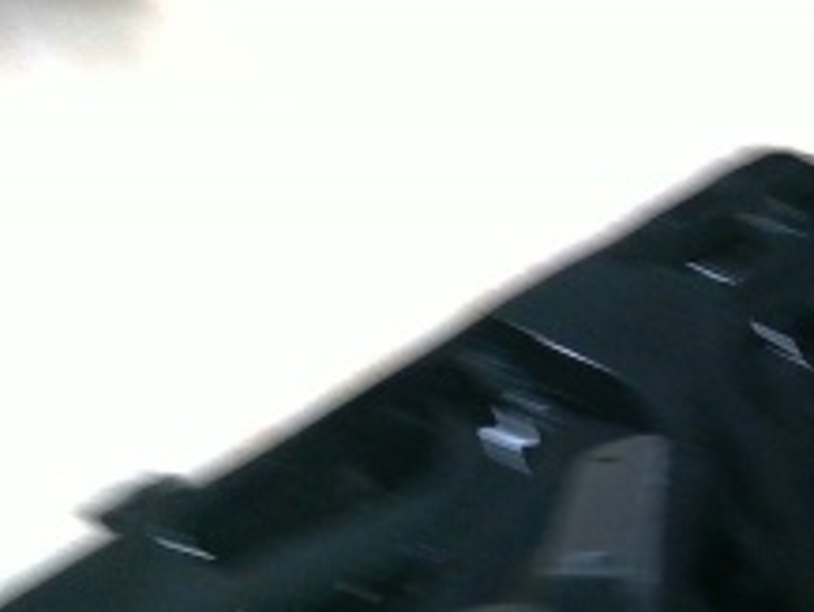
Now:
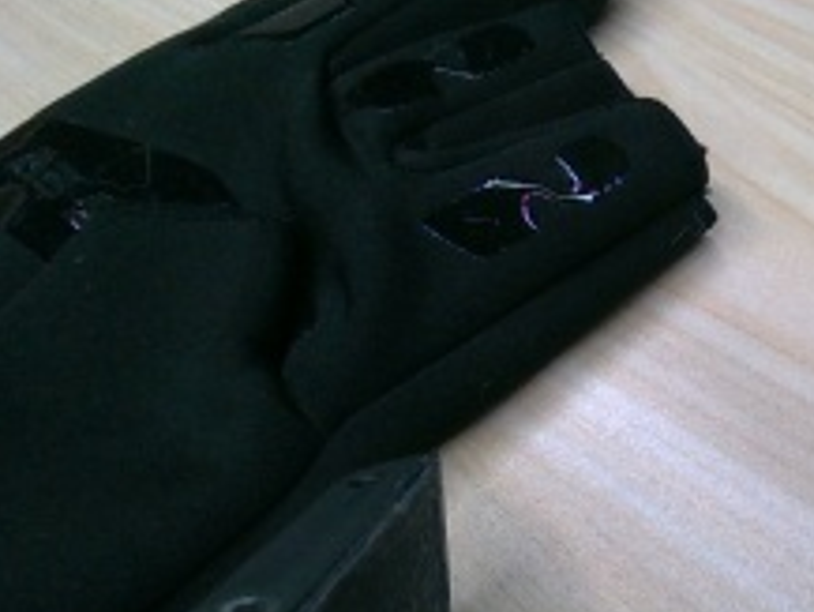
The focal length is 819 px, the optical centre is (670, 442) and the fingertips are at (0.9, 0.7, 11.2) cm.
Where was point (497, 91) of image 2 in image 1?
out of view
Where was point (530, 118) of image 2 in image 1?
out of view
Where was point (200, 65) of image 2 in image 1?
[632, 288]
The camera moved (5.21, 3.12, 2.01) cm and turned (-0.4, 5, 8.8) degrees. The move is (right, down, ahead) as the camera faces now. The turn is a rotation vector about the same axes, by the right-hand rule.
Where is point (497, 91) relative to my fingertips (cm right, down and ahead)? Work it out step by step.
In image 1: out of view, so can't triangulate
Depth ≈ 14.3 cm
Right of the camera = (x - centre x) × depth / focal length = (497 - 670) × 14.3 / 819 = -3.0 cm
Down from the camera = (y - centre y) × depth / focal length = (91 - 442) × 14.3 / 819 = -6.1 cm
Offset = (right, down, depth) - fingertips = (-3.0, -6.1, 14.3) - (0.9, 0.7, 11.2) = (-3.9, -6.8, 3.1) cm
Would the fingertips close on that exact spot? no
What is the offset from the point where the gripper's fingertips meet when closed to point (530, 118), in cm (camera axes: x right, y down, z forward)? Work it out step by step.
In image 1: out of view, so can't triangulate
Depth ≈ 14.1 cm
Right of the camera = (x - centre x) × depth / focal length = (530 - 670) × 14.1 / 819 = -2.4 cm
Down from the camera = (y - centre y) × depth / focal length = (118 - 442) × 14.1 / 819 = -5.6 cm
Offset = (right, down, depth) - fingertips = (-2.4, -5.6, 14.1) - (0.9, 0.7, 11.2) = (-3.3, -6.3, 2.9) cm
Would the fingertips close on that exact spot? no
